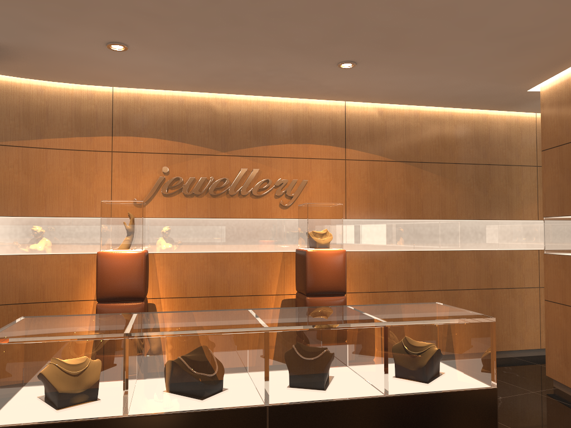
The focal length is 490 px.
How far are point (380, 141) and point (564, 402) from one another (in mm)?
3495

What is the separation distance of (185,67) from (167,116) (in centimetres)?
101

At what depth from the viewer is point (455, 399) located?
102 inches

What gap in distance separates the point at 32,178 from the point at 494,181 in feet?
18.7

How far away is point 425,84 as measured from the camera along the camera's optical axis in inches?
215

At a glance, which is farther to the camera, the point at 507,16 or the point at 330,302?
the point at 330,302

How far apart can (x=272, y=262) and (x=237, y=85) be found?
6.87 feet

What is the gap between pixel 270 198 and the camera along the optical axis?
19.6 feet

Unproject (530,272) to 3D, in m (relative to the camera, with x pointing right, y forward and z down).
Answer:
(3.34, 6.73, 0.79)

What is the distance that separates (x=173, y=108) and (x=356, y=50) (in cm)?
236

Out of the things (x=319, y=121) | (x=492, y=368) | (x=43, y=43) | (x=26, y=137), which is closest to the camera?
(x=492, y=368)

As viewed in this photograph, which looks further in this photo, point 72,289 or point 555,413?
point 72,289

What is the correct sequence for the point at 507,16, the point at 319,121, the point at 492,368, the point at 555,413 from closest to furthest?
the point at 492,368, the point at 507,16, the point at 555,413, the point at 319,121

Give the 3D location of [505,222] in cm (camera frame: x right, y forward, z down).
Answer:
(297, 668, 12)

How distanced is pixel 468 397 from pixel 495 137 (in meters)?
4.93

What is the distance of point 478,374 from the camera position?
263 cm

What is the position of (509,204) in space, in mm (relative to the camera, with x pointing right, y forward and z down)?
(3041, 6700, -125)

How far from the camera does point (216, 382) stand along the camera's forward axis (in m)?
2.33

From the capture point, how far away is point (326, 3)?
138 inches

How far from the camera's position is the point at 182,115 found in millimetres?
5780

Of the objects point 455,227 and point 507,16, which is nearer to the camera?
point 507,16

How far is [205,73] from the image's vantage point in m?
5.07

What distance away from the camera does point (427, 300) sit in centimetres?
638
